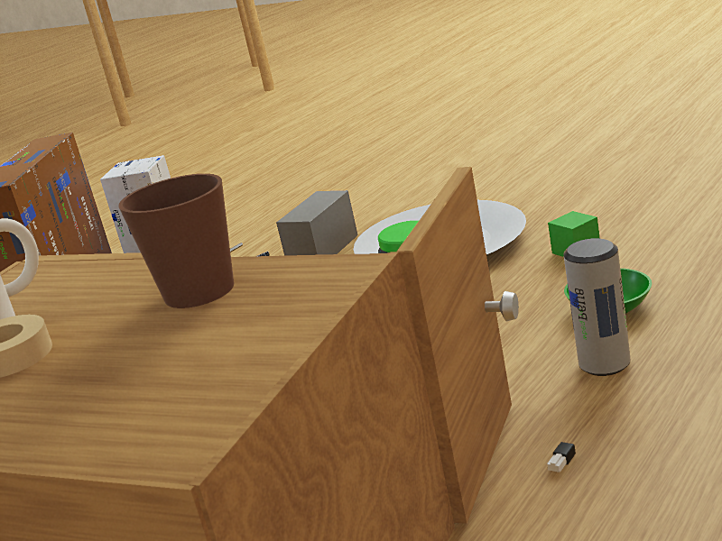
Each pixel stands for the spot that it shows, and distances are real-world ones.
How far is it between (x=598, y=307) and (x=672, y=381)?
10.4 centimetres

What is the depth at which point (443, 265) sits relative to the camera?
2.745 ft

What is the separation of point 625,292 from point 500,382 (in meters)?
0.28

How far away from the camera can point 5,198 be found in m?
1.12

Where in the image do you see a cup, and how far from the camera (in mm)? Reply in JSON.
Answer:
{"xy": [183, 237], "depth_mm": 726}

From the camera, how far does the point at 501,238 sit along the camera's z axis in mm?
1401

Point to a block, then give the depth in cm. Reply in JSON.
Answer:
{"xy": [319, 224], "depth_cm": 145.4}

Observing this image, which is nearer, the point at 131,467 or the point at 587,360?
the point at 131,467

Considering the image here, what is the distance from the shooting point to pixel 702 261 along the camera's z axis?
123.7 cm

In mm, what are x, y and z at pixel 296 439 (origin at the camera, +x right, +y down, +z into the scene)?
(-40, 104, 626)

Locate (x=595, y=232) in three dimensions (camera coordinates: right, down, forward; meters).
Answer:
(0.302, -0.049, 1.317)

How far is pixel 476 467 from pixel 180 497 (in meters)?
0.41

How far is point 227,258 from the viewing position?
0.76 m

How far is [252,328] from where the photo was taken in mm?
699

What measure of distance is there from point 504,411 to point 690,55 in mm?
1382

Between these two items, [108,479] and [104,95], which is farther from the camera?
[104,95]

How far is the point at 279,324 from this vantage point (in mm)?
697

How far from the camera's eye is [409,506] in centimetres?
78.2

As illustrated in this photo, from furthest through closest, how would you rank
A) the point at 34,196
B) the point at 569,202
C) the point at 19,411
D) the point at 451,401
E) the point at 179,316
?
the point at 569,202
the point at 34,196
the point at 451,401
the point at 179,316
the point at 19,411
